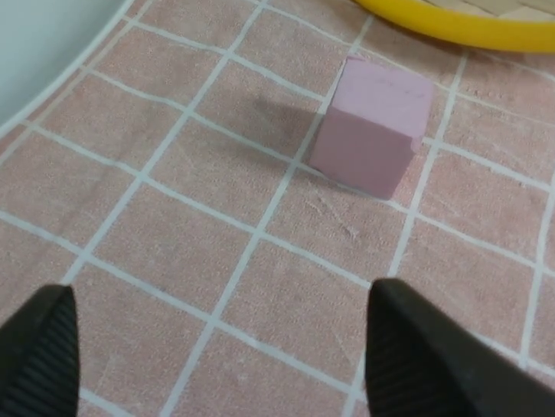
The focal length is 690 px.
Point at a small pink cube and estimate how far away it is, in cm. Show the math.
Position in the image: (373, 126)
Opposite edges: (351, 186), (396, 70)
Size in the image = sqrt((396 - 351)^2 + (186 - 70)^2) = 124 px
Actual size: about 4.8 cm
Distance = focal length * actual size / size in the image = 690 * 4.8 / 124 = 26.7 cm
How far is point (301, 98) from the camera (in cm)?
30.0
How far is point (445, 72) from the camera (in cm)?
32.6
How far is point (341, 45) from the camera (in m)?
0.327
